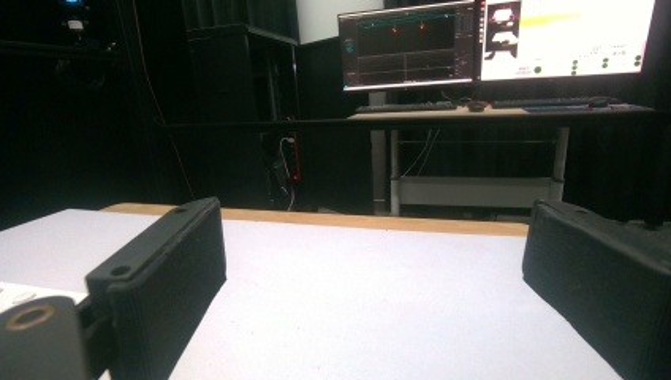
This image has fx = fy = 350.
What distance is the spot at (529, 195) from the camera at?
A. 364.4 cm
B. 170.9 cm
B
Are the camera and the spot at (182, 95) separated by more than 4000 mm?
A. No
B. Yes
A
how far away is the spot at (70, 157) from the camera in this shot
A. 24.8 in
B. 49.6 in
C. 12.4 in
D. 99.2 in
B
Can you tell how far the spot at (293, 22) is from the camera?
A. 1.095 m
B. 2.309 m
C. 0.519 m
B
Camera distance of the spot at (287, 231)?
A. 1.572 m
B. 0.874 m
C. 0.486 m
C
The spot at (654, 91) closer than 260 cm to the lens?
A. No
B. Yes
B
